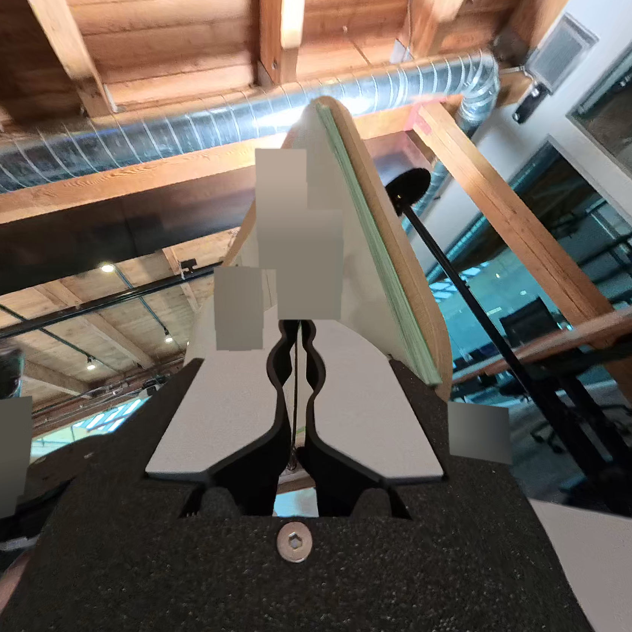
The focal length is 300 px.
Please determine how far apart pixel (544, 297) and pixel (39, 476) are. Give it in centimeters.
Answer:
453.0
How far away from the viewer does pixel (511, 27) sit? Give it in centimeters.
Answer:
310.4
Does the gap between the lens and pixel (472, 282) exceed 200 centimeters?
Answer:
yes
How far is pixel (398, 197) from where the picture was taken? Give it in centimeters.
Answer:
195.3
